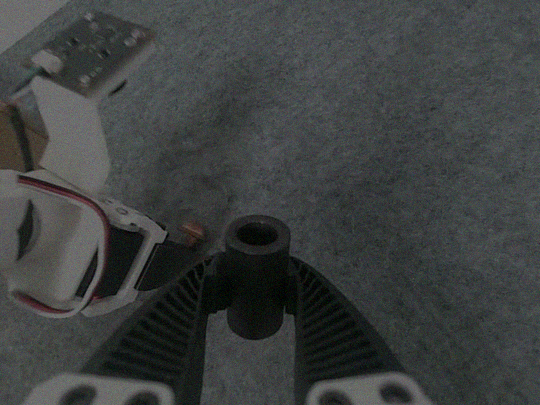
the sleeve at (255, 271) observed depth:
10.8cm
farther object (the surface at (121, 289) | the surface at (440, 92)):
the surface at (440, 92)
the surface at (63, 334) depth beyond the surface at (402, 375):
18.3cm
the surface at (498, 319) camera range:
19.4cm
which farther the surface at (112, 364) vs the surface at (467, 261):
the surface at (467, 261)
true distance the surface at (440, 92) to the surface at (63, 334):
30.1cm
